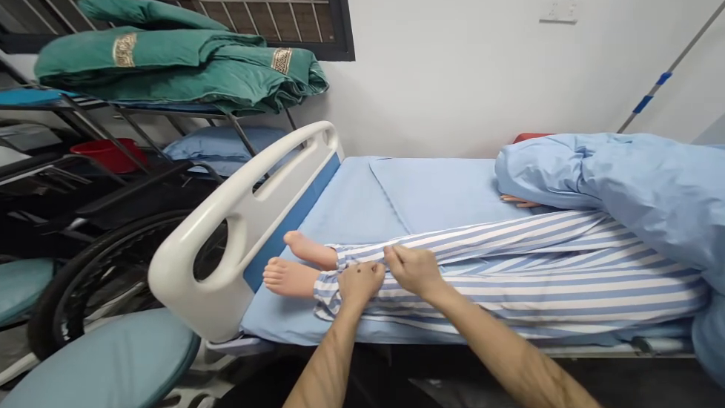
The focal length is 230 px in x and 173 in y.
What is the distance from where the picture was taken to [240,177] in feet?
1.743

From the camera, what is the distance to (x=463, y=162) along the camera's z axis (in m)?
1.021

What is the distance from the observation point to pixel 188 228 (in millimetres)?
445

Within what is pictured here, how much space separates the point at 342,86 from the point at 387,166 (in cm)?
69.9

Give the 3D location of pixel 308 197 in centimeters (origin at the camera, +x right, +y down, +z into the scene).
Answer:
(-16.1, -3.2, 79.4)

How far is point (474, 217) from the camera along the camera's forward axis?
2.346 feet

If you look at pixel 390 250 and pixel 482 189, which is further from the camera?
pixel 482 189

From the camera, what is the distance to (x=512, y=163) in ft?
2.173

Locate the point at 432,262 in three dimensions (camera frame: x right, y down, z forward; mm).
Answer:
(112, 122, 355)

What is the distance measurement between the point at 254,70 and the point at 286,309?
108.2 cm

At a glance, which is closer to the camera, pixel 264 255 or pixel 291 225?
pixel 264 255

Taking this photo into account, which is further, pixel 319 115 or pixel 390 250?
pixel 319 115

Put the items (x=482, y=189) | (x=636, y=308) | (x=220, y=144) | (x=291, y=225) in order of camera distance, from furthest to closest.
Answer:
(x=220, y=144)
(x=482, y=189)
(x=291, y=225)
(x=636, y=308)

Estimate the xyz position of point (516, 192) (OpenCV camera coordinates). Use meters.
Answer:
(0.536, -0.052, 0.709)

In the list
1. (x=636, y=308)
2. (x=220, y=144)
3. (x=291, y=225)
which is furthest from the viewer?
(x=220, y=144)

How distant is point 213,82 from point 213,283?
867 millimetres

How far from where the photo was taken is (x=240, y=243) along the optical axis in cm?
54.6

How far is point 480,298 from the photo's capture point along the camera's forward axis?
16.35 inches

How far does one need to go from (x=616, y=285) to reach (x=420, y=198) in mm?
576

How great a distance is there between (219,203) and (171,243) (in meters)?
0.103

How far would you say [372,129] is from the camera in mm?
1409

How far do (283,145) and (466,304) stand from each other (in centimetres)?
62.9

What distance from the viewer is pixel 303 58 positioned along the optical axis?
1.073m
